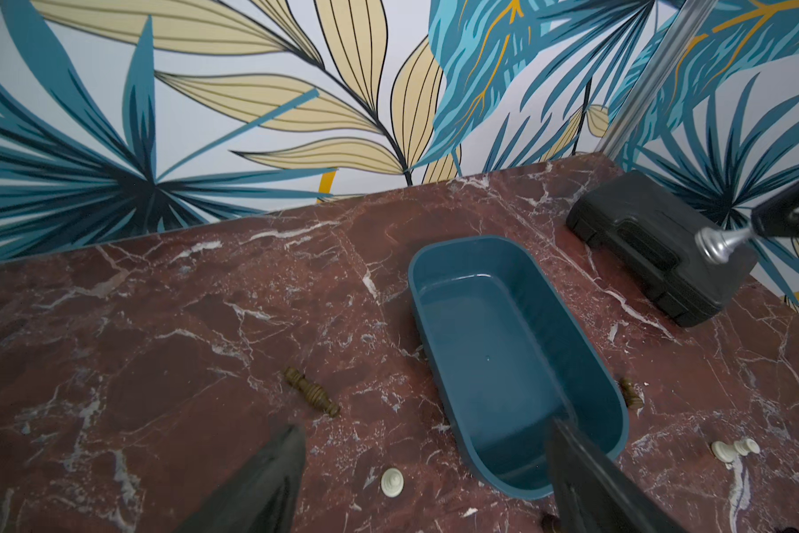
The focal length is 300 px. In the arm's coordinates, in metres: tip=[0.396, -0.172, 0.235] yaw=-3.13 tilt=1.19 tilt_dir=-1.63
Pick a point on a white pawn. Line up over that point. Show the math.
White pawn: at (726, 452)
Spot straight below the gripper: (378, 502)
Error right in the image ≈ 0.381 m
Error up in the image ≈ 0.046 m
Image right, in the arm's axes = (cos(yaw), sin(yaw)) = (cos(-3.13), sin(-3.13)) = (-1.000, -0.012)
Image up, in the arm's axes = (-sin(yaw), cos(yaw)) = (0.012, -1.000)
Move = error right · image right + error up · image up = 0.381 · (-1.000, -0.012) + 0.046 · (0.012, -1.000) = (-0.380, -0.051) m
Target = tip + move = (0.396, -0.172) + (-0.380, -0.051) = (0.016, -0.223) m
Length of the move = √((-0.380)² + (-0.051)²) = 0.383 m
Lined up already (within 0.02 m)? 0.383 ≥ 0.02, so no
